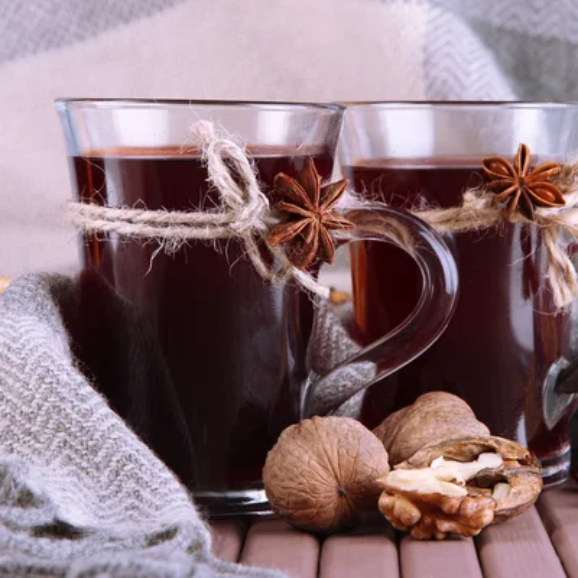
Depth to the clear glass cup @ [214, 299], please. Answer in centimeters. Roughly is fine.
Estimated at 54 cm.
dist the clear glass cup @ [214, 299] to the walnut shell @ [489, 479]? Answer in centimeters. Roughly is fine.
approx 9 cm
